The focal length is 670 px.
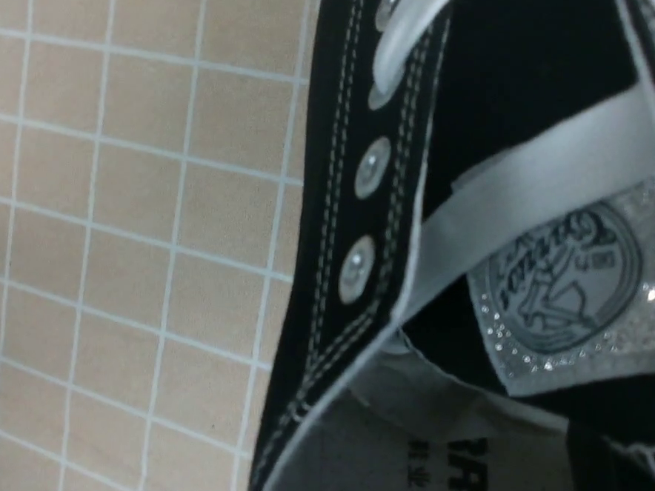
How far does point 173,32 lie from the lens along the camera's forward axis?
30.8 cm

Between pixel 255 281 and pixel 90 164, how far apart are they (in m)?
0.110

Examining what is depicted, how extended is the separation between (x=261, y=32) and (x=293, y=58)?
0.019 m

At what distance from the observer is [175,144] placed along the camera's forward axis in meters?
0.311

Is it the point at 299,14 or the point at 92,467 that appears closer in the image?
the point at 299,14

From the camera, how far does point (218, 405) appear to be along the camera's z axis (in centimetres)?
30.1

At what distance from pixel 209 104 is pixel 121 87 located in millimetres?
51

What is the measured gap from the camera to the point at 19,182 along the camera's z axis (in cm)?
35.3

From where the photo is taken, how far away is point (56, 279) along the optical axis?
1.117 ft

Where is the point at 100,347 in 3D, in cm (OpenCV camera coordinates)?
(-10.8, 4.9, 32.8)

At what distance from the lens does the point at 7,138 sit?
1.169ft

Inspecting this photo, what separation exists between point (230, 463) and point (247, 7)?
19.9 centimetres

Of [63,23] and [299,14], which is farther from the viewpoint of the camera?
[63,23]

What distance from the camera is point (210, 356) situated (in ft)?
0.989

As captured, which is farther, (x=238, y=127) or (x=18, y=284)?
(x=18, y=284)

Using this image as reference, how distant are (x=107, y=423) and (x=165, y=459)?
0.036 m

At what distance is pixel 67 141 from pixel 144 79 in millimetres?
55

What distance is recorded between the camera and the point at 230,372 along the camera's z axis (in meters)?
0.298

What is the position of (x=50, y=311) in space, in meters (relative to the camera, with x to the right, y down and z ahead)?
(-0.137, 0.033, 0.342)

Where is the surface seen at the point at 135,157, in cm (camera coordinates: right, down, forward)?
(-9.0, -4.1, 32.1)

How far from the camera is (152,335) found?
315 mm
